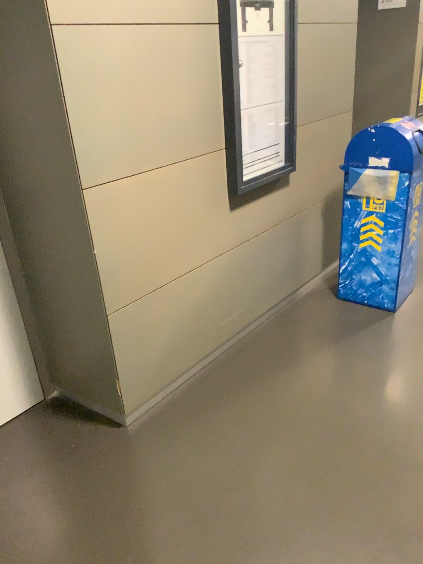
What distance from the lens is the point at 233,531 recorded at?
1598mm

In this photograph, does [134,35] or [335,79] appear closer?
[134,35]

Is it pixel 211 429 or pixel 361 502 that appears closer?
pixel 361 502

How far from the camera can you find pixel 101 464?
1897 mm

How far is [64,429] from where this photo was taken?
2104 mm

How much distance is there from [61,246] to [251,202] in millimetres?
1039

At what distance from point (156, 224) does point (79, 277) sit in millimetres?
383

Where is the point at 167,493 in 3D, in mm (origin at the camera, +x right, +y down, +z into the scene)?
(-161, 813, 1749)

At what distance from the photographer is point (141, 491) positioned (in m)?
1.77

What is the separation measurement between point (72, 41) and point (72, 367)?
1.37 metres

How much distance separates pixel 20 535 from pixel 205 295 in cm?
124

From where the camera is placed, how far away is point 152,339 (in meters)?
2.10

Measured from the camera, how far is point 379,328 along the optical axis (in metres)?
2.69

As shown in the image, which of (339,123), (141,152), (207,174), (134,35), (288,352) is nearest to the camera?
(134,35)

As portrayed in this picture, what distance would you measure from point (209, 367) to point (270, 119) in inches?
51.8

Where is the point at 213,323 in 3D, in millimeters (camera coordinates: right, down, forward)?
(16, 250, 2439)

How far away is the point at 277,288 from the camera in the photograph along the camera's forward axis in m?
2.86

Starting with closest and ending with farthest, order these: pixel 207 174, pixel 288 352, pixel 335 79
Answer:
pixel 207 174 < pixel 288 352 < pixel 335 79

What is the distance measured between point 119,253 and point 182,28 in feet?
2.98

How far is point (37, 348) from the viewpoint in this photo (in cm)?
221

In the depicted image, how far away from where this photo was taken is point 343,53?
9.24 feet

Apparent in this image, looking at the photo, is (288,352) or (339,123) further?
(339,123)

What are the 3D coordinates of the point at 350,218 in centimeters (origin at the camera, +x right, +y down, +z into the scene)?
(83, -34, 278)
